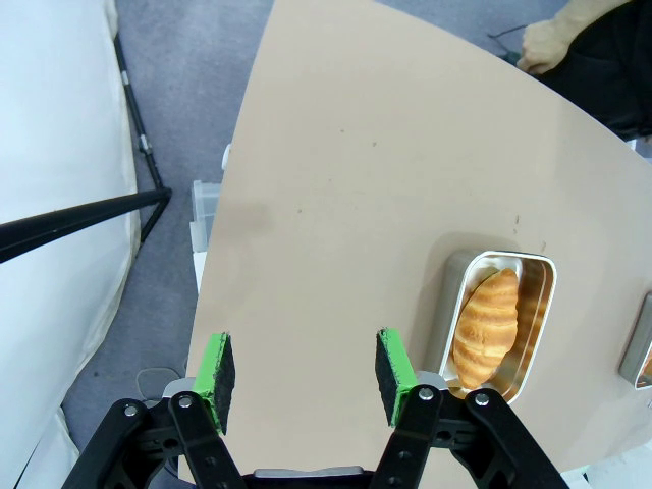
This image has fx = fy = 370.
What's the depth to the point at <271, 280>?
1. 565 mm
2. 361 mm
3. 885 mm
2.
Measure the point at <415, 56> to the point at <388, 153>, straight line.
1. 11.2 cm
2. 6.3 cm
1.
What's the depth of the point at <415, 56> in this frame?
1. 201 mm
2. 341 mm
2.
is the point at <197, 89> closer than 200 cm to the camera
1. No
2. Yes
2.
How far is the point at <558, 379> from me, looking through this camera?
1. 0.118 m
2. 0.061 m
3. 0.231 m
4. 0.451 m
4.
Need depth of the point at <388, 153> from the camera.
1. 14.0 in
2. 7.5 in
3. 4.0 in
1.
